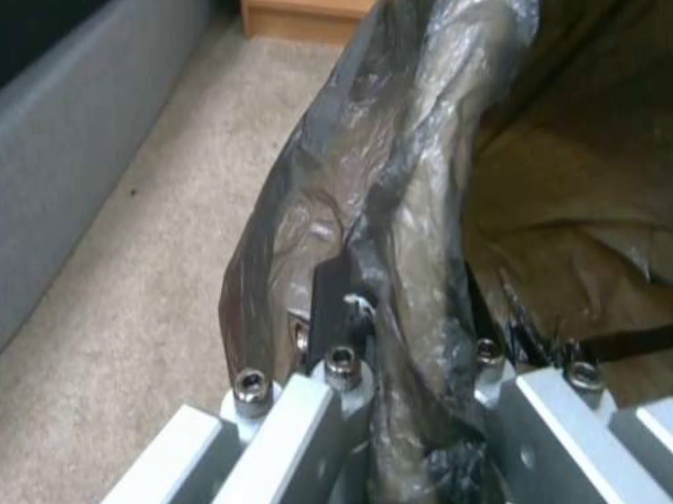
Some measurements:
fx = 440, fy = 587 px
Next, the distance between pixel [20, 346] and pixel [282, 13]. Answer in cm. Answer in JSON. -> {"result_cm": 65.3}
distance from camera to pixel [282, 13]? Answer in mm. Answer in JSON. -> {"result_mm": 888}
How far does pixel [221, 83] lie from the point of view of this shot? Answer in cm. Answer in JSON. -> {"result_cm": 79.4}
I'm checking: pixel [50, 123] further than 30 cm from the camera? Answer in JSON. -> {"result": true}
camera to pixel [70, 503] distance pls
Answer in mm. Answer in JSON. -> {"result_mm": 388}
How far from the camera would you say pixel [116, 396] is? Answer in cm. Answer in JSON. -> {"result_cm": 44.9}
